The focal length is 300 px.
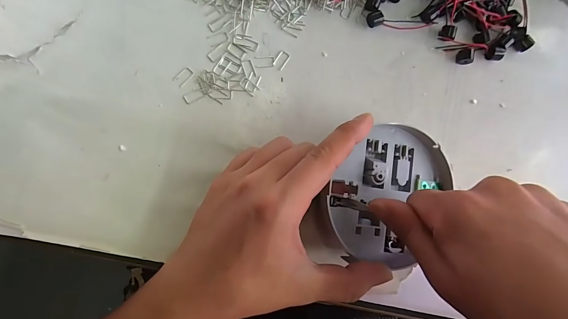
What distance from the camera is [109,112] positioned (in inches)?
9.06

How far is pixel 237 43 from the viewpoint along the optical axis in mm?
241

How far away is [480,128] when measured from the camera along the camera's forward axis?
0.255 m

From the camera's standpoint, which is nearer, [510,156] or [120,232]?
[120,232]

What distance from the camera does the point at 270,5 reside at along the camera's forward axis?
243 millimetres

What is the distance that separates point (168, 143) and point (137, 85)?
0.052m

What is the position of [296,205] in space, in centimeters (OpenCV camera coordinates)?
(0.7, 2.7, 17.3)

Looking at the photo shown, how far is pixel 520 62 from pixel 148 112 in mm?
314

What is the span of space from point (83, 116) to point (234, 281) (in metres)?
0.172

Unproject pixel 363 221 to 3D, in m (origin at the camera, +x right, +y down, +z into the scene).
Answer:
(0.059, 0.046, 0.220)

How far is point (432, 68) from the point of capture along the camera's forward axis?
0.253 metres

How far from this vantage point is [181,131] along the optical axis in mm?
235

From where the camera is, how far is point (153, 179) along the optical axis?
22.9cm

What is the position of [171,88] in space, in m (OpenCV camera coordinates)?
(-0.088, -0.056, 0.235)

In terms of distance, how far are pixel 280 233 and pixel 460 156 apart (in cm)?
17.8

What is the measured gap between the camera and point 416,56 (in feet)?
0.828

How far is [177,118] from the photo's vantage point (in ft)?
0.772

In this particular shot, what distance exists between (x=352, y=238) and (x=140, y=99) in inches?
7.55

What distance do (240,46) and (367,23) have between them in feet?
0.354

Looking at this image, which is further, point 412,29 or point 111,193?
point 412,29

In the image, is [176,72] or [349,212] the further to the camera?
[176,72]
